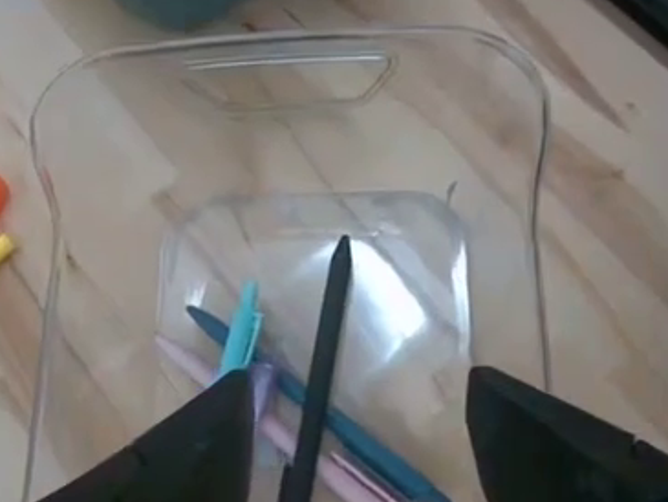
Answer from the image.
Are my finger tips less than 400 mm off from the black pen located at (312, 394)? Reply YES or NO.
YES

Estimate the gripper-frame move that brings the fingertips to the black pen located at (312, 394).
left by 7 mm, down by 83 mm, forward by 138 mm

